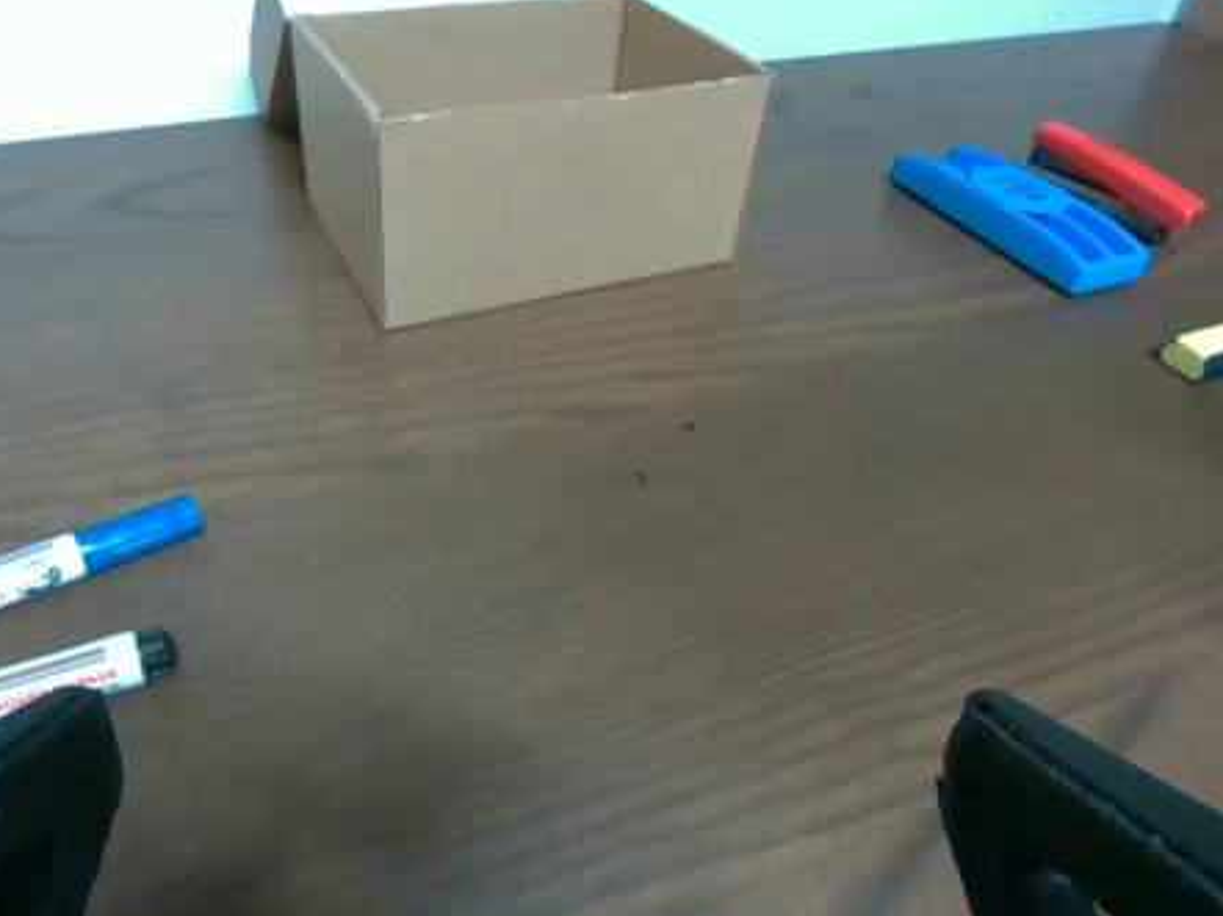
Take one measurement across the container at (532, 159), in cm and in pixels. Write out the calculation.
Real span ≈ 22.4 cm
Edge pixels: (303, 147), (764, 114)
Span in the image = √((764 − 303)² + (147 − 114)²) = 462 px
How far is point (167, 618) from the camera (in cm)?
28.2
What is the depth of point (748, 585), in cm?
30.7
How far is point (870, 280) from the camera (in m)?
0.467
